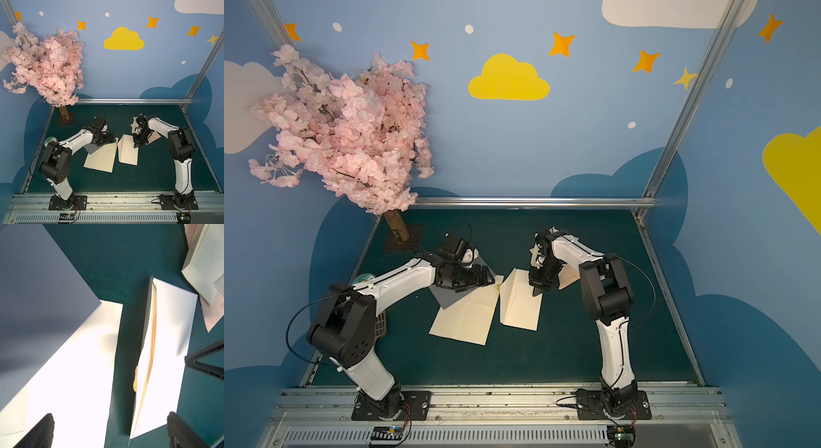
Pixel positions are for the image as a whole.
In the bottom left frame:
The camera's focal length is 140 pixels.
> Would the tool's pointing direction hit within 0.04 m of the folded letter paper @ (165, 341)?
no
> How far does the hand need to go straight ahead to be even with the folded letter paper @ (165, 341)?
127 mm
